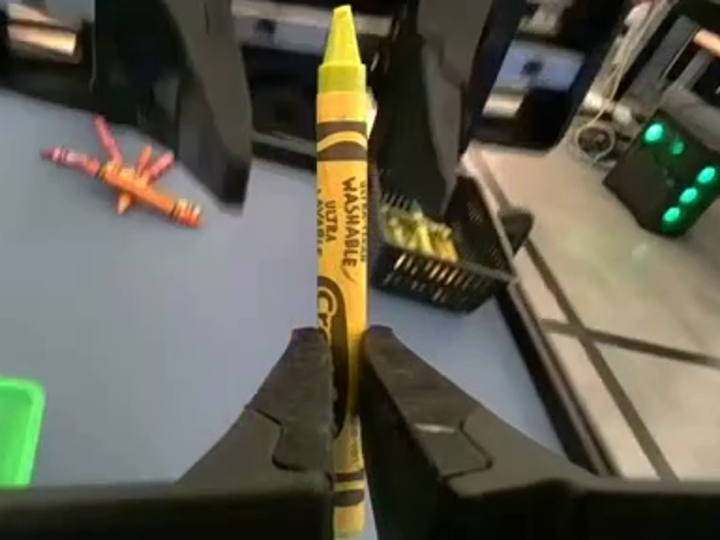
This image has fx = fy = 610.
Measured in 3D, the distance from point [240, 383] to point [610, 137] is 3.653 m.
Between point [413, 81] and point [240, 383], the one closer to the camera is point [413, 81].
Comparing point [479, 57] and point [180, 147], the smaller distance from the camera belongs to point [180, 147].
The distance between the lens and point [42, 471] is 0.263 m.
